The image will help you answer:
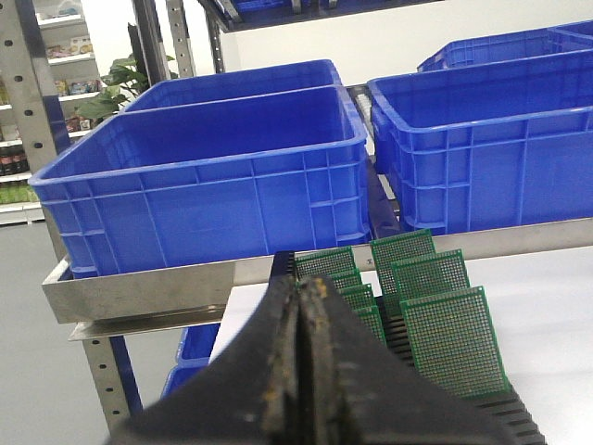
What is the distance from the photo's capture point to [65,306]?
634 mm

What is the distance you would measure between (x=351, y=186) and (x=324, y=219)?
0.057 meters

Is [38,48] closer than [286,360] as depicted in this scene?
No

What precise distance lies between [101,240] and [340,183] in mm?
322

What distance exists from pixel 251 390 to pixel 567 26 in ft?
4.079

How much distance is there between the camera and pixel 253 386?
6.9 centimetres

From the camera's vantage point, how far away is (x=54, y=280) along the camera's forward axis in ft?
2.040

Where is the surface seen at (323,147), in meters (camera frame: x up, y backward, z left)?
(0.064, -0.537, -0.031)

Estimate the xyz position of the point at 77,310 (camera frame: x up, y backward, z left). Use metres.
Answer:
(-0.151, -0.637, 0.306)

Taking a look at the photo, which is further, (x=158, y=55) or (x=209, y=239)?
(x=158, y=55)

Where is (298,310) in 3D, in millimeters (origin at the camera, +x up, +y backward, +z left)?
(-27, -112, 0)

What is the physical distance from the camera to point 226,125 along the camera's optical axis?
0.847 metres

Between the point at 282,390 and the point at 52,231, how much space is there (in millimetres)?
769

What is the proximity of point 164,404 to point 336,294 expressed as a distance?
54mm

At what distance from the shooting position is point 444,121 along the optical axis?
32.94 inches

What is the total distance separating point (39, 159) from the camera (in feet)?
2.397

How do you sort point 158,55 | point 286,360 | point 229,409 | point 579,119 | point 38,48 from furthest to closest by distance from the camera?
1. point 158,55
2. point 38,48
3. point 579,119
4. point 286,360
5. point 229,409

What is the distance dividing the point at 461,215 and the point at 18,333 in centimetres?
225.1

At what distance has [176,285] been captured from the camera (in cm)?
62.2

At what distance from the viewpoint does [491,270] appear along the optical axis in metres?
0.555

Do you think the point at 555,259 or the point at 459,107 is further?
the point at 459,107

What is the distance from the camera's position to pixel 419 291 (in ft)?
1.273

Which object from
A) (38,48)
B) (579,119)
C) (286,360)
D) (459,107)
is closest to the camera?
(286,360)
